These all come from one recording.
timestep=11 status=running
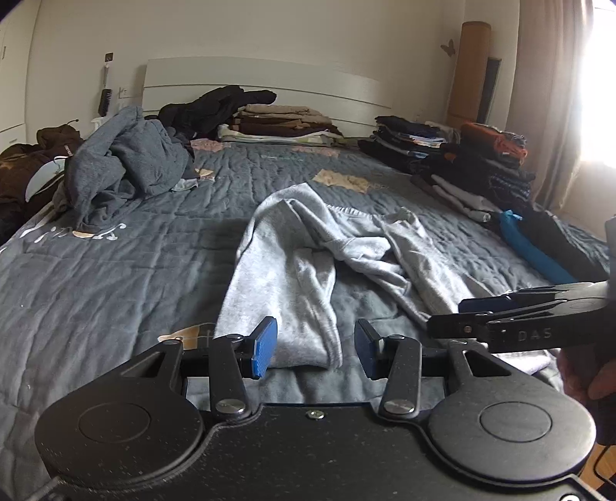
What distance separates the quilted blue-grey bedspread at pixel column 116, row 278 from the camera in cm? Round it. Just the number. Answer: 35
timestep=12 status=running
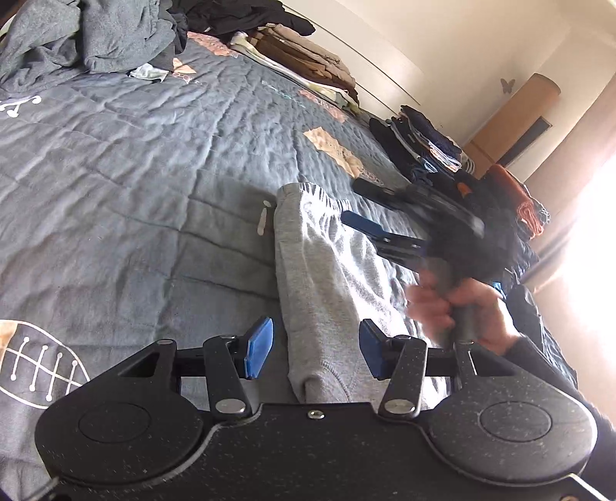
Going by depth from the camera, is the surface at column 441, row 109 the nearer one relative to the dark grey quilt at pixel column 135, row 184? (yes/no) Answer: No
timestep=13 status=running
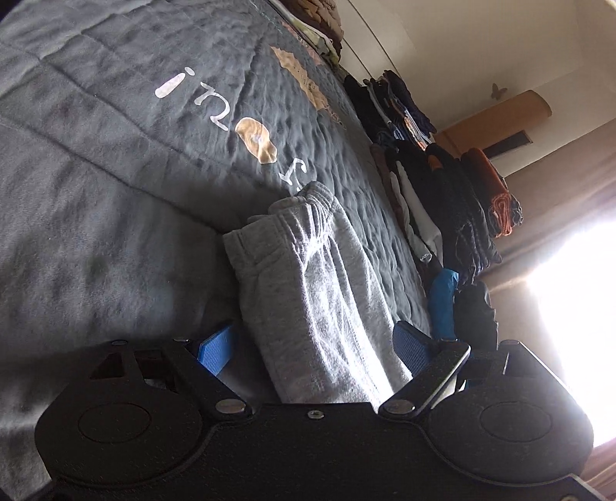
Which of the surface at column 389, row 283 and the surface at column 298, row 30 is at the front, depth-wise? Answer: surface at column 389, row 283
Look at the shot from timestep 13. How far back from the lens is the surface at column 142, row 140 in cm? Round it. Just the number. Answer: 14
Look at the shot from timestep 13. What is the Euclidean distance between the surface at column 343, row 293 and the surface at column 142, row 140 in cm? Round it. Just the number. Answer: 18
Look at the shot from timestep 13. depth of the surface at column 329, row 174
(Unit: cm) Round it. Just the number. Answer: 40
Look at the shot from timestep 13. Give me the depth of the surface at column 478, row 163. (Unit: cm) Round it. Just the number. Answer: 68
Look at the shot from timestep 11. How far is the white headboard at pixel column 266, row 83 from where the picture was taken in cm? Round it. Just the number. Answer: 161
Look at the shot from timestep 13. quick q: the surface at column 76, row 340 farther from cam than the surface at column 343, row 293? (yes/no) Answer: No
